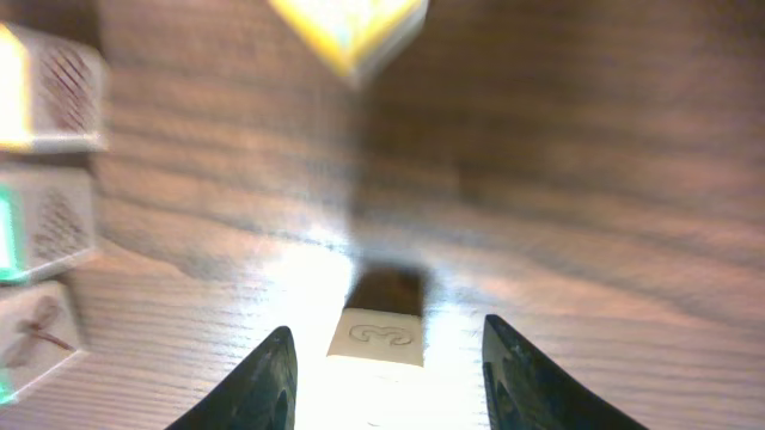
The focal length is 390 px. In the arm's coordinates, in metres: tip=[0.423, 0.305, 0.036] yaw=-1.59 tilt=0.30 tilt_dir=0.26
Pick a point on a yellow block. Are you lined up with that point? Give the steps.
Yellow block: pixel (19, 69)
Where the gripper would land: (388, 295)
Error right in the picture ≈ -0.097 m
Error up in the picture ≈ 0.070 m
Picture right, in the arm's axes = (cos(yaw), sin(yaw)) = (cos(-1.59), sin(-1.59)) = (-0.019, -1.000)
Picture up, in the arm's axes = (-sin(yaw), cos(yaw)) = (1.000, -0.019)
Move = error right × picture right + error up × picture up = -0.097 × (-0.019, -1.000) + 0.070 × (1.000, -0.019) = (0.072, 0.096) m
Goal = tip + move = (0.423, 0.305) + (0.072, 0.096) = (0.495, 0.401) m
Distance to move = √(0.072² + 0.096²) = 0.120 m
Lined up (within 0.02 m)? 0.120 ≥ 0.02, so no
